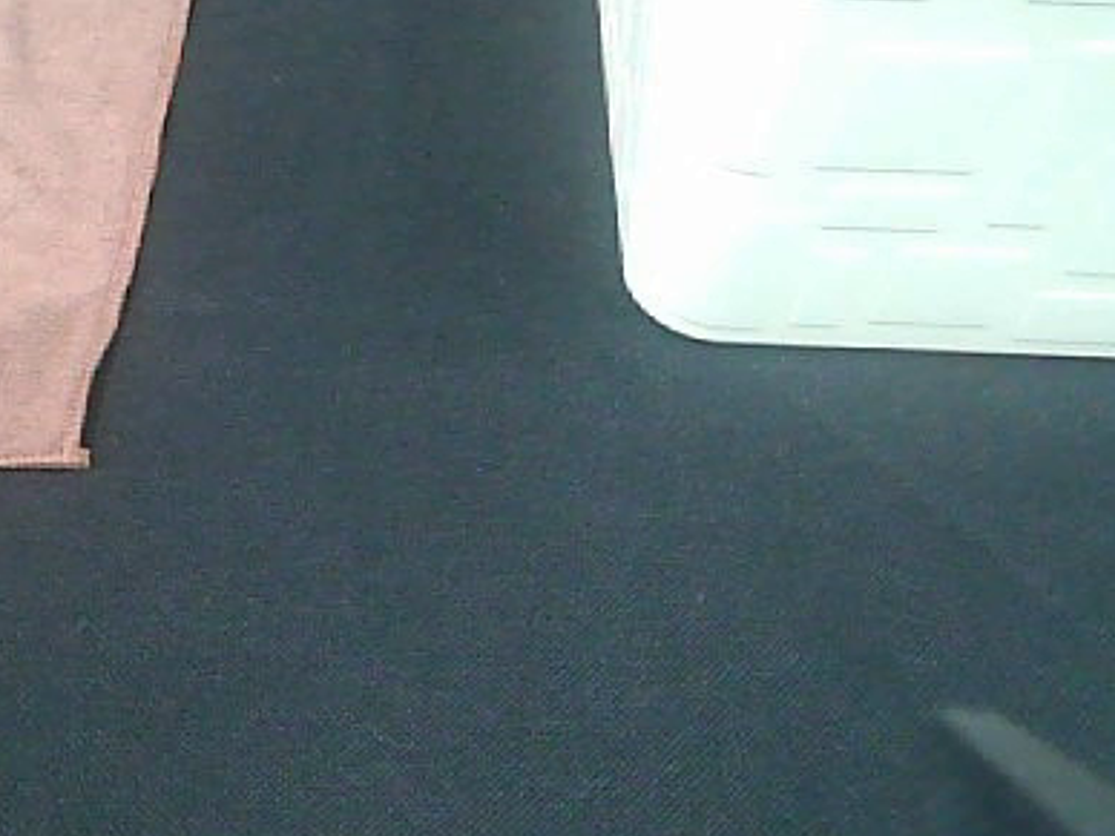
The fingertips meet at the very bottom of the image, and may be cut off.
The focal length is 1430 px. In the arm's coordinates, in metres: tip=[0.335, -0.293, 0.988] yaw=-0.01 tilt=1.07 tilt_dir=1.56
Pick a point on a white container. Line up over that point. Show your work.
White container: pixel (964, 90)
Going straight down, the gripper lands: below the picture
Gap right in the picture ≈ 0.134 m
Gap up in the picture ≈ 0.236 m
Picture right, in the arm's axes = (cos(yaw), sin(yaw)) = (cos(-0.01), sin(-0.01)) = (1.000, -0.010)
Picture up, in the arm's axes = (-sin(yaw), cos(yaw)) = (0.010, 1.000)
Move = gap right · picture right + gap up · picture up = 0.134 · (1.000, -0.010) + 0.236 · (0.010, 1.000) = (0.136, 0.235) m
Goal = tip + move = (0.335, -0.293) + (0.136, 0.235) = (0.471, -0.058) m
Length of the move = √(0.136² + 0.235²) = 0.272 m
Lined up before moving (within 0.02 m)? 0.272 ≥ 0.02, so no
